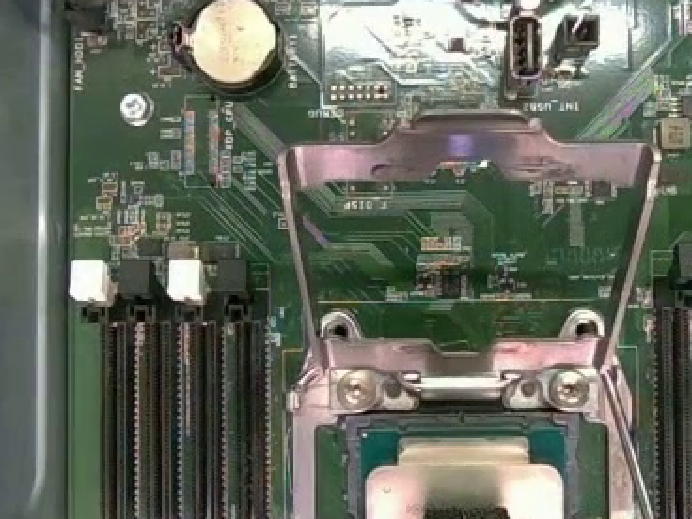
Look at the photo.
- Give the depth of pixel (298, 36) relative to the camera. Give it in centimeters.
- 17.5 centimeters
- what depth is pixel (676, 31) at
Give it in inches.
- 6.5 inches
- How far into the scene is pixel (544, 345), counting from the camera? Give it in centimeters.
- 16.4 centimeters
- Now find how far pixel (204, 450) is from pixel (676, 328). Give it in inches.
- 4.3 inches
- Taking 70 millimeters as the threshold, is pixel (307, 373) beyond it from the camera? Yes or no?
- Yes
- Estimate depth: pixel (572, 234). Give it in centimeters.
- 16.5 centimeters
